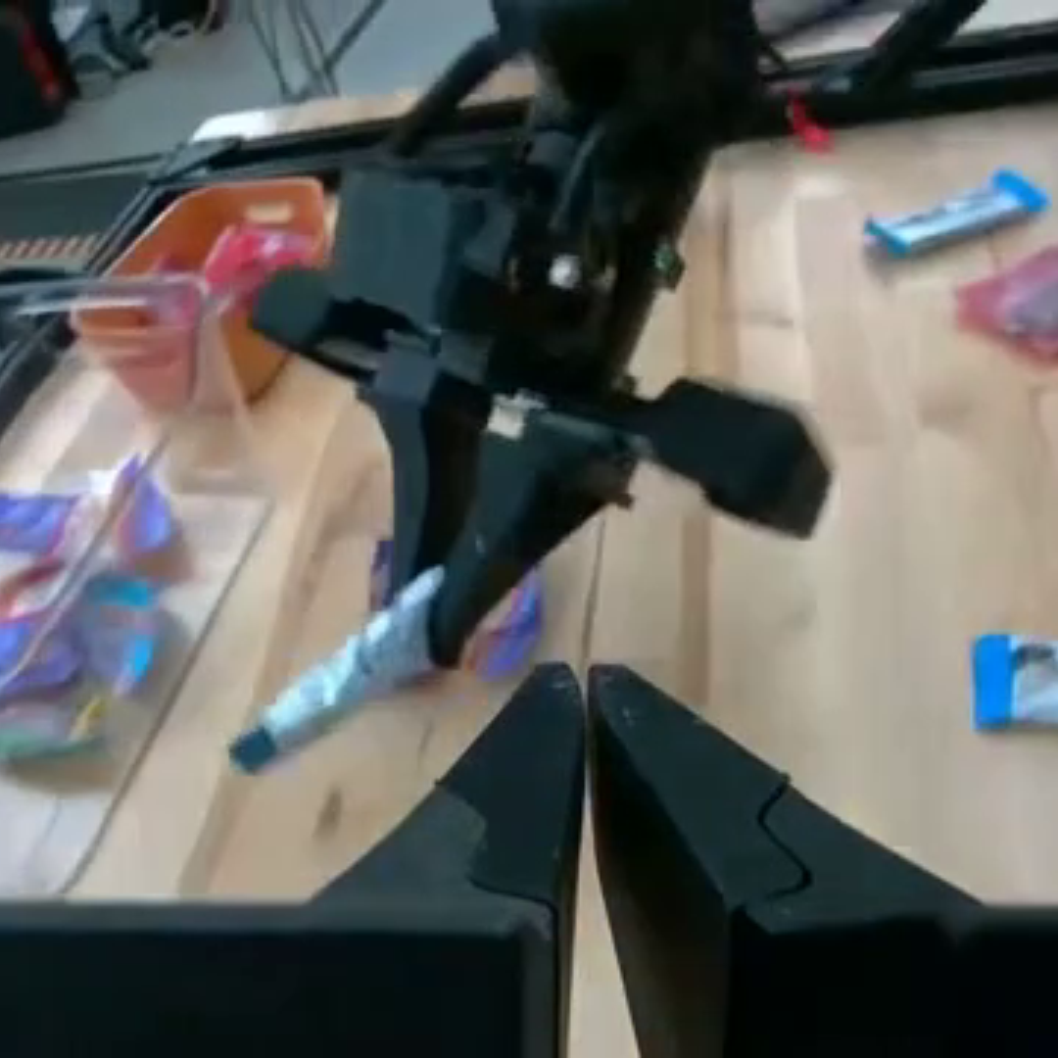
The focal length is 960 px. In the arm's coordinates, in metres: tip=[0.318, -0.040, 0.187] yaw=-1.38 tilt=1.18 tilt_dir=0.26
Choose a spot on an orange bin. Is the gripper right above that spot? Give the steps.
Orange bin: pixel (145, 351)
Spot straight below the gripper: below the picture
Error right in the picture ≈ -0.220 m
Error up in the picture ≈ 0.359 m
Picture right, in the arm's axes = (cos(yaw), sin(yaw)) = (cos(-1.38), sin(-1.38)) = (0.190, -0.982)
Picture up, in the arm's axes = (-sin(yaw), cos(yaw)) = (0.982, 0.190)
Move = error right * picture right + error up * picture up = -0.220 * (0.190, -0.982) + 0.359 * (0.982, 0.190) = (0.311, 0.284) m
New position = tip + move = (0.318, -0.040) + (0.311, 0.284) = (0.629, 0.244) m
Length of the move = sqrt(0.311^2 + 0.284^2) = 0.421 m
Lined up (within 0.02 m)? 0.421 >= 0.02, so no
